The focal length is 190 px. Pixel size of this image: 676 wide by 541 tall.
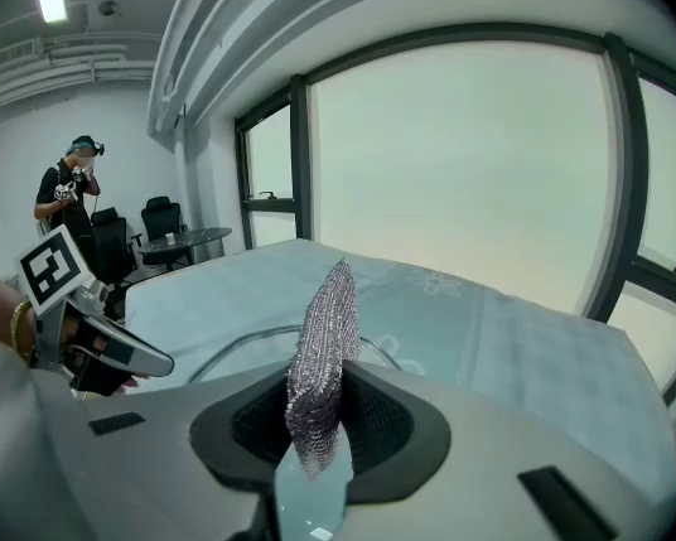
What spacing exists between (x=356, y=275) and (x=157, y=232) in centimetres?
280.1

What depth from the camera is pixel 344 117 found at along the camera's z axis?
940 millimetres

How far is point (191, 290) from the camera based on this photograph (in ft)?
1.47

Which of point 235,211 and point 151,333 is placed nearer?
point 151,333

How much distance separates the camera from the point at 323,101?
3.201ft

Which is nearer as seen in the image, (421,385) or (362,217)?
(421,385)

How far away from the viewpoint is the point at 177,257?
1862 millimetres

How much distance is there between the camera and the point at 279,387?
0.07 m

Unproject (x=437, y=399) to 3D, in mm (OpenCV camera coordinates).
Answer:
(39, 49, 61)

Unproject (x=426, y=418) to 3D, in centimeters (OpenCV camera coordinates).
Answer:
(3.1, 4.9, 5.2)

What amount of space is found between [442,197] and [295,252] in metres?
0.70

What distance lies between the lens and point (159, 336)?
10.68 inches

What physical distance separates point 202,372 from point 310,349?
0.851 feet

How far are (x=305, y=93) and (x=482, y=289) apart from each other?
1.48 m

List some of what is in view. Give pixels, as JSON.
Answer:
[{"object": "mesh scrubber", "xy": [320, 351]}]

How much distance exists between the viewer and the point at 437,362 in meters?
0.27

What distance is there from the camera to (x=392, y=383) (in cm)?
7.5
